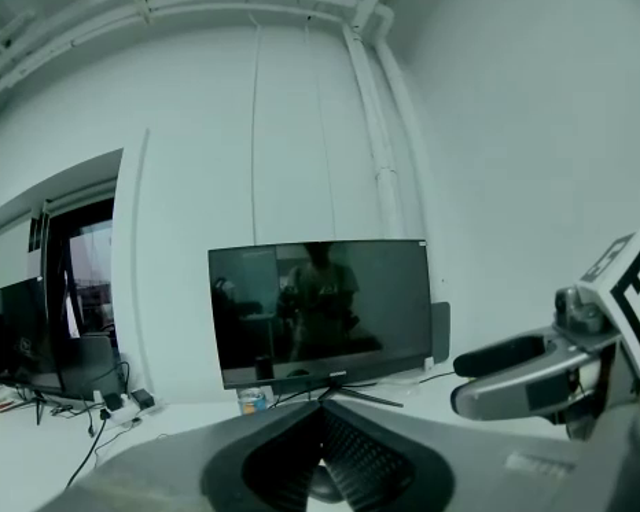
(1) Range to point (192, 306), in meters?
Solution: 0.632 meters.
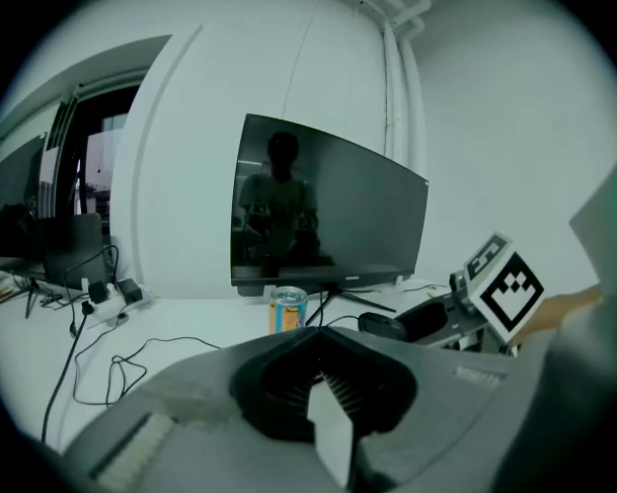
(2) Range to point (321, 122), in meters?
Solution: 0.501 meters.
